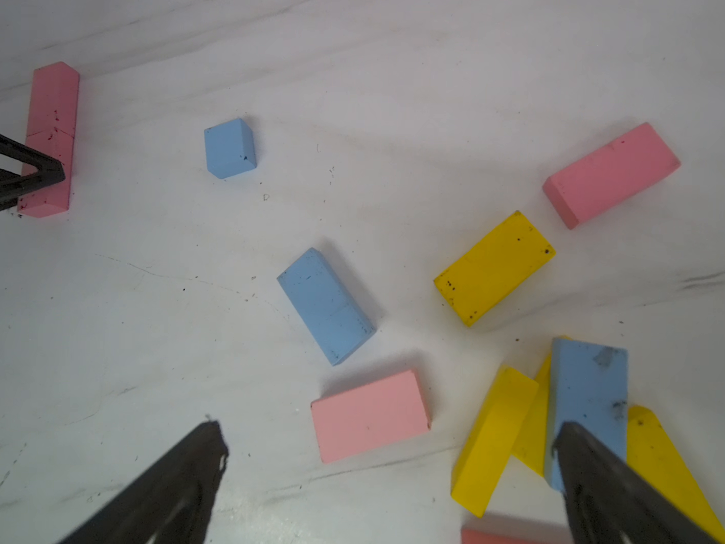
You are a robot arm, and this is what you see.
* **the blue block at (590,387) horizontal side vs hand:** Right.
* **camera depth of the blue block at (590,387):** 15.3 centimeters.
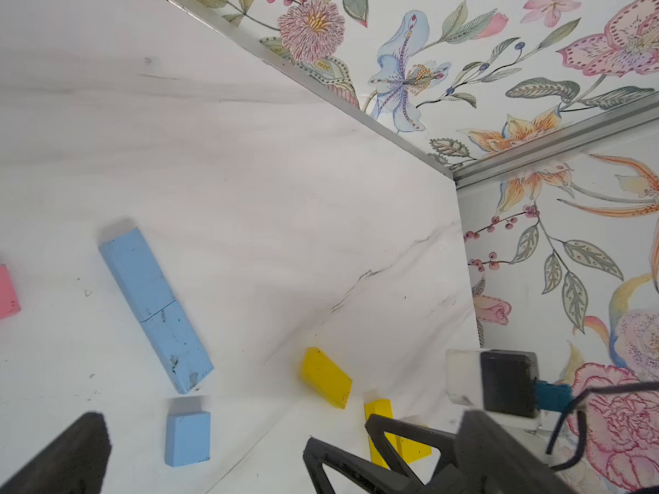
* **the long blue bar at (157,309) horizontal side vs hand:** Left.
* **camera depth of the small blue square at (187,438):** 26.6 centimeters.
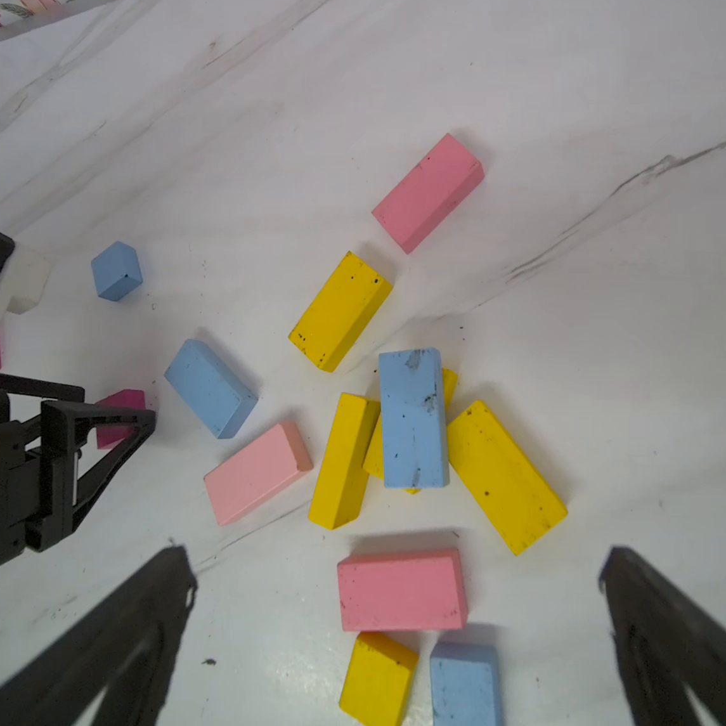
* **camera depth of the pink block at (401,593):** 20.3 centimeters.
